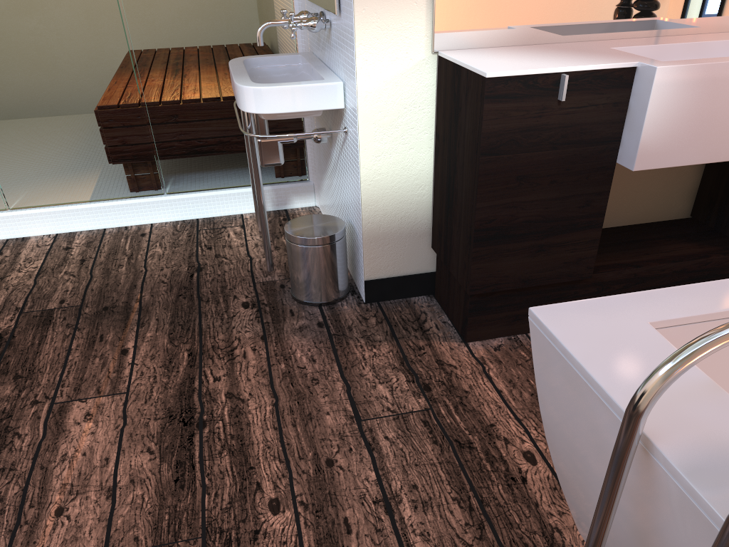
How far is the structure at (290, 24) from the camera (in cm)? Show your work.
Endpoints: (256, 35), (329, 20)
True size ~ 25.4 cm
Size in the image = sqrt((329 - 256)**2 + (35 - 20)**2) = 75 px
Focal length ~ 630 px
Depth = focal length * true size / size in the image = 630 * 25.4 / 75 = 213.4 cm
